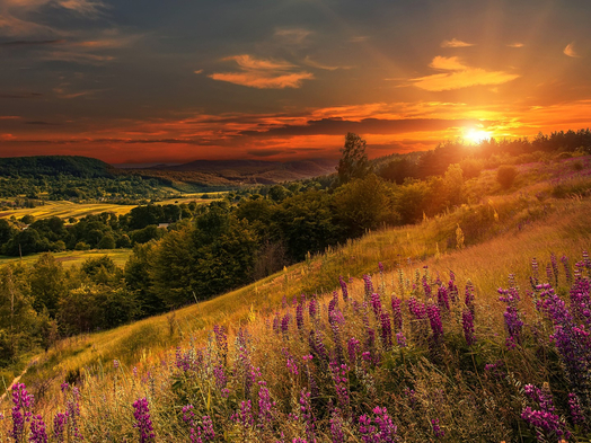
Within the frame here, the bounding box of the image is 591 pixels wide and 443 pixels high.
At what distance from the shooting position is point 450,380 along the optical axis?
3428 millimetres

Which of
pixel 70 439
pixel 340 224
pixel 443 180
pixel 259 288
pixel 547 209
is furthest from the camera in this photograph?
pixel 340 224

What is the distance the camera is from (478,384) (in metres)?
3.64

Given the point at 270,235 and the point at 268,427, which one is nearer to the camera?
the point at 268,427

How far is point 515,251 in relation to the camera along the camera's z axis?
386 inches

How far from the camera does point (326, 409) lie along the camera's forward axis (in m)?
3.89

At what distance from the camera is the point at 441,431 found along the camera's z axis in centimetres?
287

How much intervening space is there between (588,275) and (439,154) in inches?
2836

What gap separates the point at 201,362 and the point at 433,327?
9.83 ft

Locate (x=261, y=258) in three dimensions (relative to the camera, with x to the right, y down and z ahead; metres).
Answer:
(-3.54, 3.74, 35.57)

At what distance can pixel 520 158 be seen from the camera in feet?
162

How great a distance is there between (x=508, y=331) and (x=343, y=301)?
11.9 feet

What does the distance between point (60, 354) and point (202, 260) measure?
699 inches

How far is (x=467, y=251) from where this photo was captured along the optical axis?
39.4 ft

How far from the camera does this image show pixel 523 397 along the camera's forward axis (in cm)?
276

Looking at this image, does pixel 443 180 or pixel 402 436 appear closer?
pixel 402 436

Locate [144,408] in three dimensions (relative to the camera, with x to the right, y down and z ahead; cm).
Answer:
(-130, 162, 298)

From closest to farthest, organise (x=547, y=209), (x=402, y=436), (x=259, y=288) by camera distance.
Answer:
(x=402, y=436) → (x=547, y=209) → (x=259, y=288)

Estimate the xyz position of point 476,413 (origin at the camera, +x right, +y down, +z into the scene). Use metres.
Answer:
(1.44, 1.54, 3.02)

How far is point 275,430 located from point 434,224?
60.2 ft

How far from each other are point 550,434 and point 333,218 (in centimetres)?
4167

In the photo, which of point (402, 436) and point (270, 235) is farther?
point (270, 235)

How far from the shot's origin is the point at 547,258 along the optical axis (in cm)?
803
